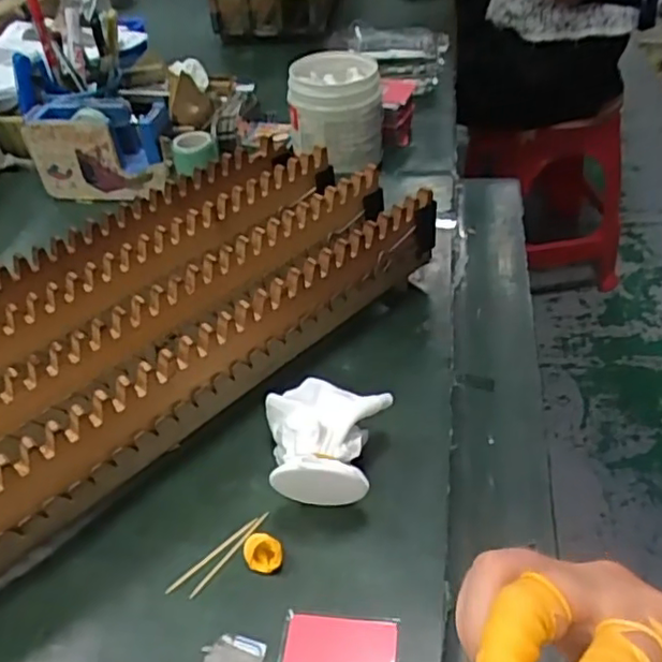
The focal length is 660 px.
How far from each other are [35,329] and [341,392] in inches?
7.95

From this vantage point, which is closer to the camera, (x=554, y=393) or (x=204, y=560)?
(x=204, y=560)

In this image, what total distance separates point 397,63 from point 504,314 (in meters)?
0.444

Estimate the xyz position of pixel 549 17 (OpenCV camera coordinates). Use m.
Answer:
(0.400, -0.572, 1.205)

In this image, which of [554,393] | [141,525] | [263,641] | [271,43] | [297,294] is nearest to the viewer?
[263,641]

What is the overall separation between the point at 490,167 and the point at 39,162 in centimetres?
106.0

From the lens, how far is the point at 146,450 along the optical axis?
388mm

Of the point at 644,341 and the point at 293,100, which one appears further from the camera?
the point at 644,341

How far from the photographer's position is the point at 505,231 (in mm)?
589

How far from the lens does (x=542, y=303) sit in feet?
5.239

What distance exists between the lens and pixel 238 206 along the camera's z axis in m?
0.508

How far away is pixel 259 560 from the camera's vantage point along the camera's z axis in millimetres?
356

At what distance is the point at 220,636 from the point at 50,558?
111 mm

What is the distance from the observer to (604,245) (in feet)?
5.061

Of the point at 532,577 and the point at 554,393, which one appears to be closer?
the point at 532,577

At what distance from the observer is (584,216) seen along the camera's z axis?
65.41 inches

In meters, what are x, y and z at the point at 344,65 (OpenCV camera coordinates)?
(0.015, -0.276, 0.688)

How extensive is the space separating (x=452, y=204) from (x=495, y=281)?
115 millimetres

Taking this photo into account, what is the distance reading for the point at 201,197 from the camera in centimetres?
53.6

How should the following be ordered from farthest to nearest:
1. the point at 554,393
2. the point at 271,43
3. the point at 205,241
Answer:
1. the point at 554,393
2. the point at 271,43
3. the point at 205,241

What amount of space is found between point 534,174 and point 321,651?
132.3 centimetres

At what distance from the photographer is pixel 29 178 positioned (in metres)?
0.712

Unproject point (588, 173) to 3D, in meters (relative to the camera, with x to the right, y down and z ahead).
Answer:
(0.599, -0.367, 1.535)
